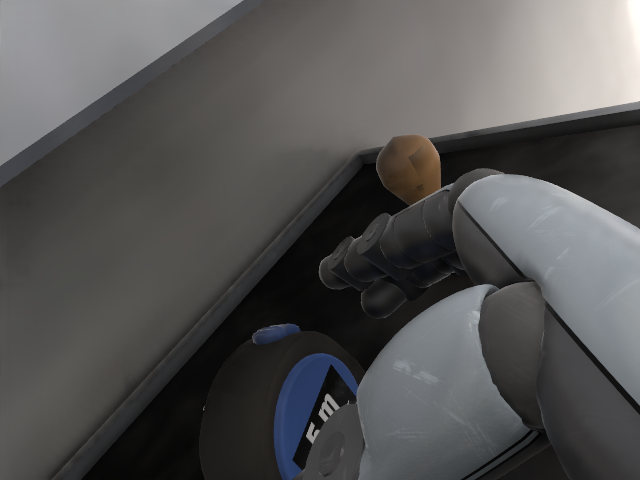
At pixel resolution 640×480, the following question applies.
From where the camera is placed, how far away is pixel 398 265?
0.166 m

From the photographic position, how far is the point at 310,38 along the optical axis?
43.9 cm

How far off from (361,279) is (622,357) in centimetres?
12.8

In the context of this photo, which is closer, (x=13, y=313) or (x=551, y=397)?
(x=551, y=397)

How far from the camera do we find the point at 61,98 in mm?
67

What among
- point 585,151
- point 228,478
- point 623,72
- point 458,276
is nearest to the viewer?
point 228,478

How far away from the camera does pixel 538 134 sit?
0.332 metres

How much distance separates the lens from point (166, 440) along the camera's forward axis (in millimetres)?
290

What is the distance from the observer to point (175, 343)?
36.3cm

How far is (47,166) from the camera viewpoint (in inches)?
12.15

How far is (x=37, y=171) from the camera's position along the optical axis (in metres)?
0.305

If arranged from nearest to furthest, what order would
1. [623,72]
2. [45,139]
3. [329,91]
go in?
[45,139]
[329,91]
[623,72]

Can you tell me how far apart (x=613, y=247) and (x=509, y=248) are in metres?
0.019

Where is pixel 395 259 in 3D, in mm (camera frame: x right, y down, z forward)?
(24, 6, 164)

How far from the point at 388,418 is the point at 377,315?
0.403ft

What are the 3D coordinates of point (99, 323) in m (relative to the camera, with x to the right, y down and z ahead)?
(-0.143, 0.054, 0.329)

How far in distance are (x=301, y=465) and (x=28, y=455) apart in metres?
0.223

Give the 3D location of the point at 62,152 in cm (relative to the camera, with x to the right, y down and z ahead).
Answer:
(-15.9, -5.4, 31.4)

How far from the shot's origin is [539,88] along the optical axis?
701 millimetres

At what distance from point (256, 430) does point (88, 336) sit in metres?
0.206

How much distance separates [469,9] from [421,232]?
53.7cm

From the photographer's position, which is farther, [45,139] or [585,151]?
[585,151]

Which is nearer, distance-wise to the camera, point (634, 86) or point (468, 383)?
point (468, 383)
